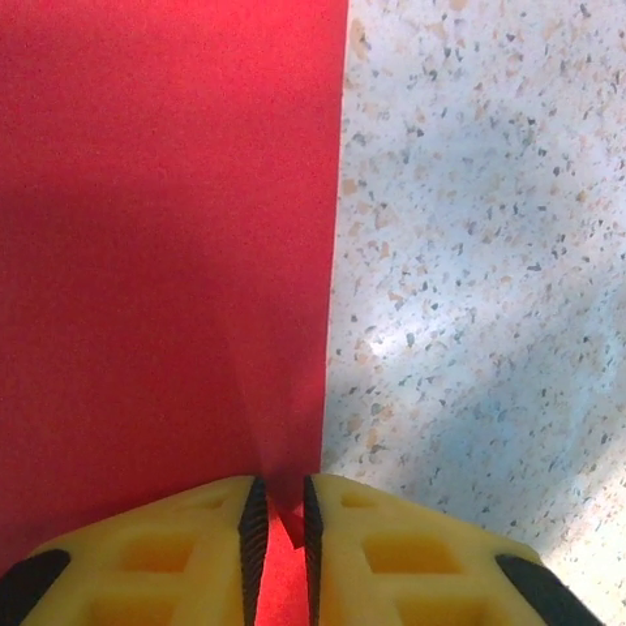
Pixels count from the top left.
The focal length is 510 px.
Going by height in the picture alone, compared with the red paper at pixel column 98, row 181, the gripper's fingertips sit lower.
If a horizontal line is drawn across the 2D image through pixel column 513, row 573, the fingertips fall above it.
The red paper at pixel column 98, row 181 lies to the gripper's left.
